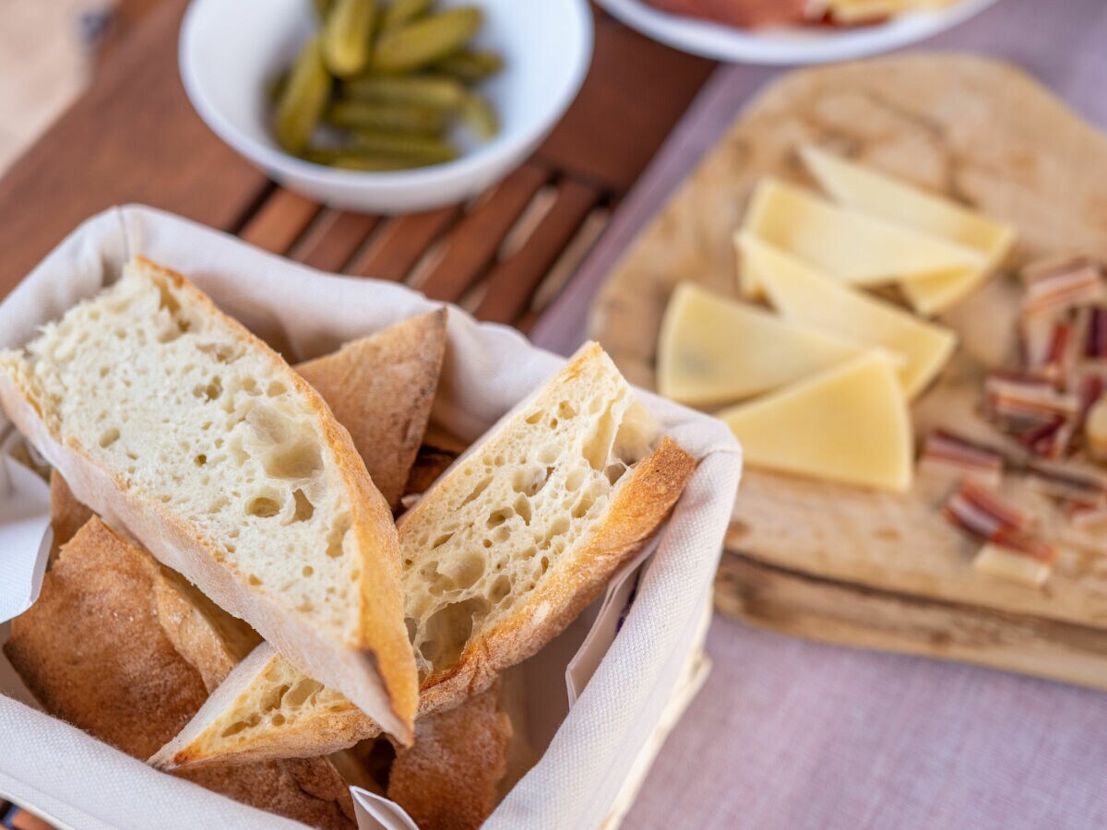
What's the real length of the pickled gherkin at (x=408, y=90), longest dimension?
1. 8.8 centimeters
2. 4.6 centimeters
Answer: 2. 4.6 centimeters
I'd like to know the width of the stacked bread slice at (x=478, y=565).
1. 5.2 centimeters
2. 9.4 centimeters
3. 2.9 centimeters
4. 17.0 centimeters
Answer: 1. 5.2 centimeters
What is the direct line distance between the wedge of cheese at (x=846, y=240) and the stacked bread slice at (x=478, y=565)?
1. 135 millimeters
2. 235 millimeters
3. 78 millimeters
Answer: 2. 235 millimeters
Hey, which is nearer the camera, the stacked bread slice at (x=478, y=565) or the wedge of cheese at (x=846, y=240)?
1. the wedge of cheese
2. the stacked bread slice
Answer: 2. the stacked bread slice
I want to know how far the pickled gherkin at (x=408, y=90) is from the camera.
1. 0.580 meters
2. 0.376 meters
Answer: 1. 0.580 meters
